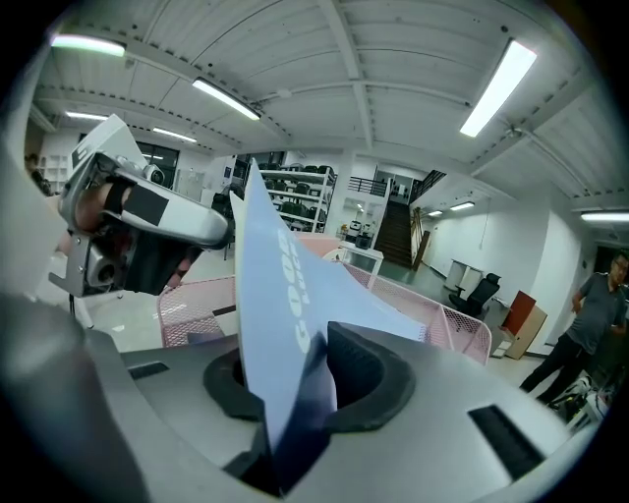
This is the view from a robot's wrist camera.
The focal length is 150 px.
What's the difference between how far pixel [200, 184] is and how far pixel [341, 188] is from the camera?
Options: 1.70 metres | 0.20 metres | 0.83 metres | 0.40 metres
1.70 metres
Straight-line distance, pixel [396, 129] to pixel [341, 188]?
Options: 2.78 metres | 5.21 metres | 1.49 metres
1.49 metres
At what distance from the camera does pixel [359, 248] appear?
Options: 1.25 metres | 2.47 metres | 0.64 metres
2.47 metres
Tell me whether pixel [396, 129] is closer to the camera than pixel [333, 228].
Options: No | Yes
Yes
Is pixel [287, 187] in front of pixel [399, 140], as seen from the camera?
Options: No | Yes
No
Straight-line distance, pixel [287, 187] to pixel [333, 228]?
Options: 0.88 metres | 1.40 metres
1.40 metres
